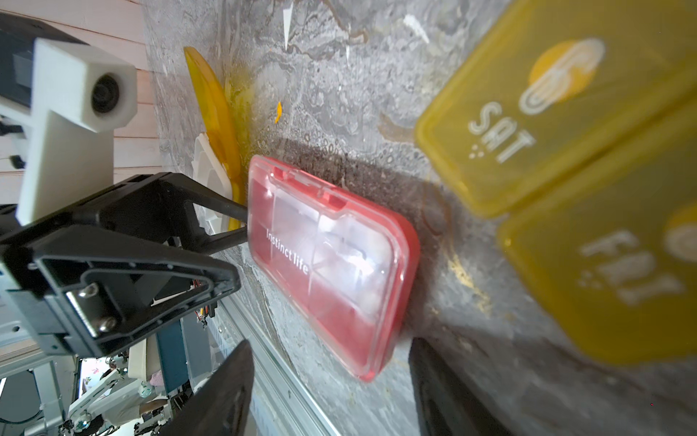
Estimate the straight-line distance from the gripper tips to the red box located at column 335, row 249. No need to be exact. 38 mm.
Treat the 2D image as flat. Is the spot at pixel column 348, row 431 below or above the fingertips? Below.
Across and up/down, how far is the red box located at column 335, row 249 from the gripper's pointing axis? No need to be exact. Left by 1 mm, up by 32 mm.
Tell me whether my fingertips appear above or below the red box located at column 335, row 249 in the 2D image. Below.
